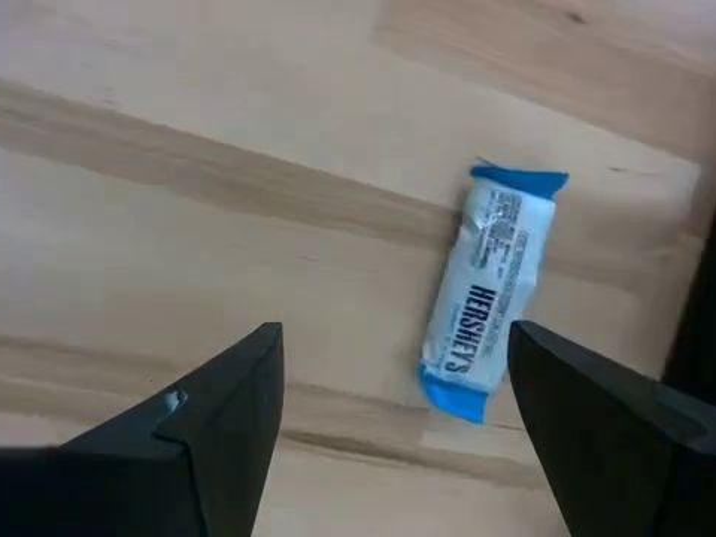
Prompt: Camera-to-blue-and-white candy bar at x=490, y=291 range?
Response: about 16.5 centimeters

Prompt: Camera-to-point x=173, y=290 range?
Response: about 16.0 centimeters

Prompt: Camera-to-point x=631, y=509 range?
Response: about 6.7 centimeters

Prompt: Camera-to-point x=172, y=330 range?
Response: about 16.2 centimeters

